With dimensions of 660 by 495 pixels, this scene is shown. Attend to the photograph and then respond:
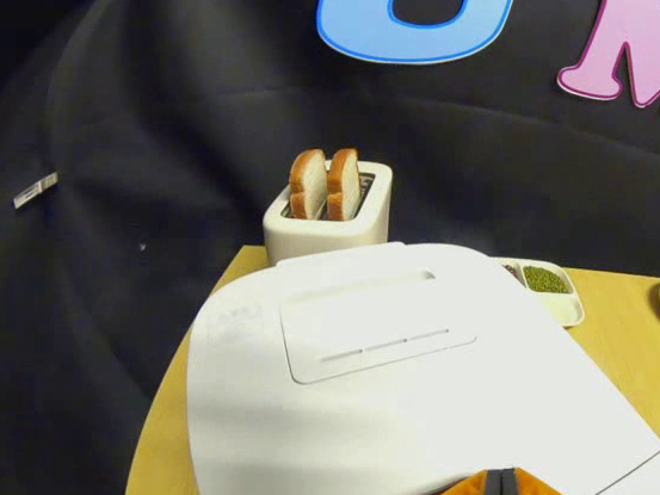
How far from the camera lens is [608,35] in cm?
39.9

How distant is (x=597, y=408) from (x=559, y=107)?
1.789ft

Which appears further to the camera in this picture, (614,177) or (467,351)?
(614,177)

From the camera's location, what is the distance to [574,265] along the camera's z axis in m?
0.623

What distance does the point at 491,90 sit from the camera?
0.500 metres

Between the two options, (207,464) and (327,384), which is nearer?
(207,464)

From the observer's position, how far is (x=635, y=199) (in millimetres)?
519

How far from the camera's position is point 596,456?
112 mm

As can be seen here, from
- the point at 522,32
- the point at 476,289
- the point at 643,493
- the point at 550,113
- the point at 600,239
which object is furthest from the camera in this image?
the point at 600,239

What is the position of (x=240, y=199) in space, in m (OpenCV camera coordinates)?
(-0.164, -0.097, 0.668)

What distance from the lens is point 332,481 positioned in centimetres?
13.6

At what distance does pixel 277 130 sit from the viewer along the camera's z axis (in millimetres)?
586

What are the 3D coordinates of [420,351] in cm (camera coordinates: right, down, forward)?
(4.7, 6.3, 19.2)

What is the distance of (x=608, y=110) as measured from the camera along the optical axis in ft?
1.539

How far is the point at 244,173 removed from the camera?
0.634m

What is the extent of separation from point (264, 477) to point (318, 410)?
4.7 centimetres

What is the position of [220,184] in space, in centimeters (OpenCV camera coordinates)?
(-20.3, -12.8, 65.6)

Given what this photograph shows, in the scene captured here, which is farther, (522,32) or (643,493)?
(522,32)

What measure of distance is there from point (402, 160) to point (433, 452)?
1.695 feet

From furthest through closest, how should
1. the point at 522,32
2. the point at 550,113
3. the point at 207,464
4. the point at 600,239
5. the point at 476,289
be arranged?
the point at 600,239 → the point at 550,113 → the point at 522,32 → the point at 476,289 → the point at 207,464

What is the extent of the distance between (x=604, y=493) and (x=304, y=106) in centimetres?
61.1

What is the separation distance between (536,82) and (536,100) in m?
0.034

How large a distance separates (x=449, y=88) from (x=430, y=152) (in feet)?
0.387
